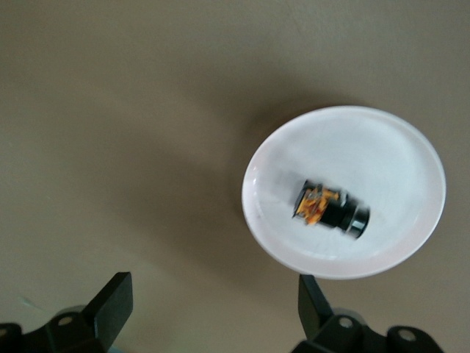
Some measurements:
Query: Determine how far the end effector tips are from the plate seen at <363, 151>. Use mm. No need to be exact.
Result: 183 mm
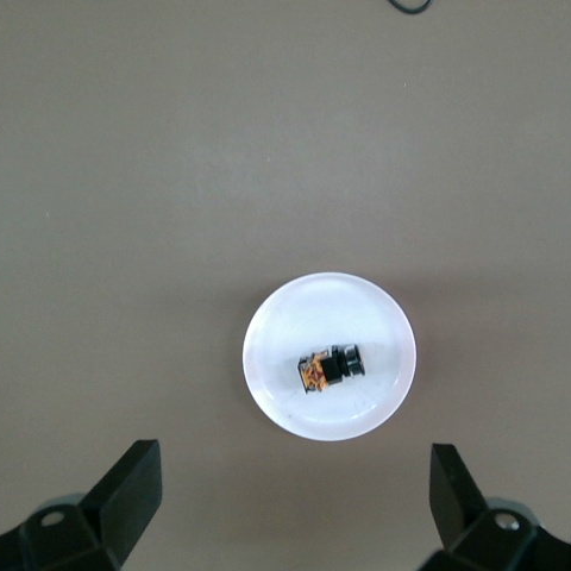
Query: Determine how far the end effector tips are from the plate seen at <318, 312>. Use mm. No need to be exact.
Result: 336 mm
